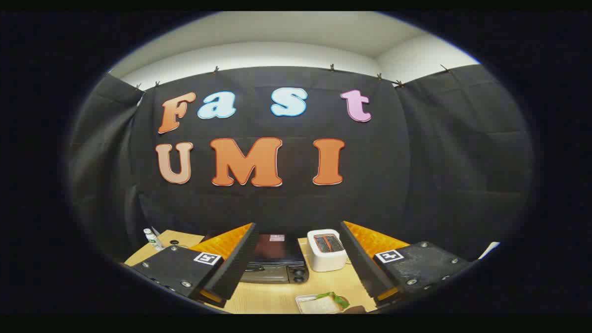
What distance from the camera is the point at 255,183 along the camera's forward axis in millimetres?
837

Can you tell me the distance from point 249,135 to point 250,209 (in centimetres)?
46.0

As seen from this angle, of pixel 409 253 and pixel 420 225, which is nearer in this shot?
pixel 409 253

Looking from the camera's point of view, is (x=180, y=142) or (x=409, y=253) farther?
(x=180, y=142)

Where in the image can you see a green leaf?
(335,298)

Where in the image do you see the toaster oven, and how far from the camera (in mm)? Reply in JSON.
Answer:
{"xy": [274, 264], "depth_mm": 391}

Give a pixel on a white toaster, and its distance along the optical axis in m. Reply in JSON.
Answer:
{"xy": [325, 251], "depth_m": 0.495}

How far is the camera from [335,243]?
1.810 feet

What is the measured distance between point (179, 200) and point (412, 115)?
1.731 meters

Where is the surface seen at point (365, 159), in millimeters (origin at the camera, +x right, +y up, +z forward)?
(413, 49, 903)

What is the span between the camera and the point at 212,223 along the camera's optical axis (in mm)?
813

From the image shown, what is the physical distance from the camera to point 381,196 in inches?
35.97

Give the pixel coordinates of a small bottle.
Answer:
(152,238)

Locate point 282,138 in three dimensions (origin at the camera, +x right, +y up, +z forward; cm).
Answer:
(-7.1, 17.0, 85.5)

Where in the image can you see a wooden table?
(270, 298)

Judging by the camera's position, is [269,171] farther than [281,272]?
Yes

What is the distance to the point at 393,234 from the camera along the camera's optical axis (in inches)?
36.38

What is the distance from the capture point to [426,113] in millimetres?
812

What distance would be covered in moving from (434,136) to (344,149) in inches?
26.47

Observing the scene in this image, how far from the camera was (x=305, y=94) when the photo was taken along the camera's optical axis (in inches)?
34.40

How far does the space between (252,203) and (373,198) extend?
2.370ft

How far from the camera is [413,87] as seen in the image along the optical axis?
2.831ft
